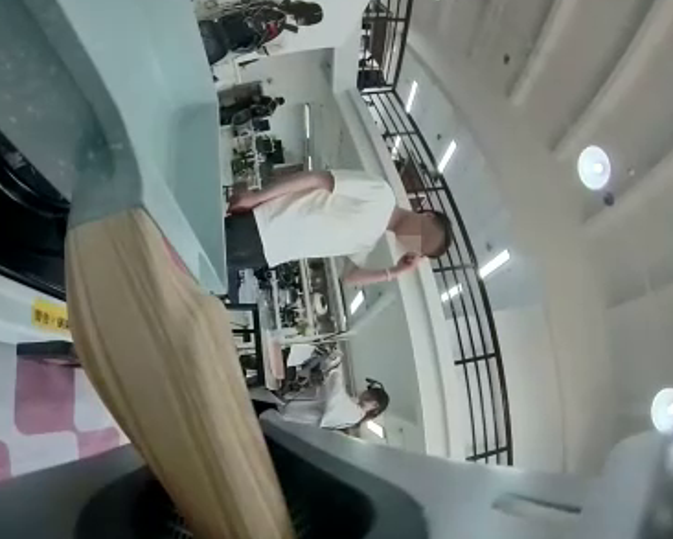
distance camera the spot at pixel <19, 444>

About 0.09 meters

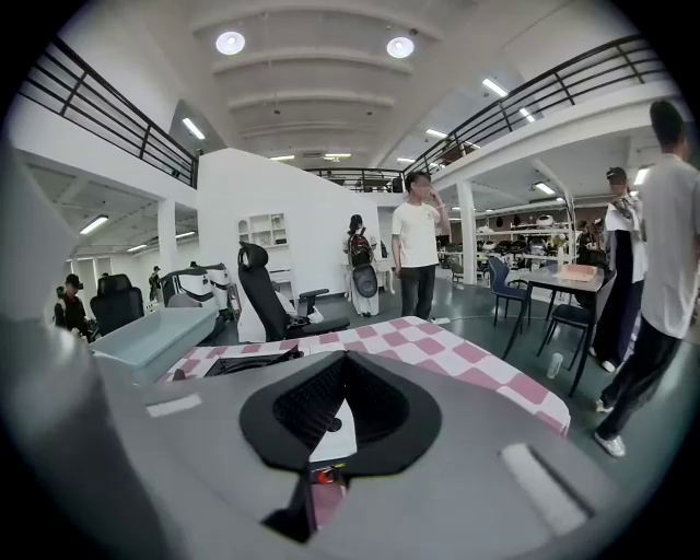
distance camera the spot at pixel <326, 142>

About 6.33 meters

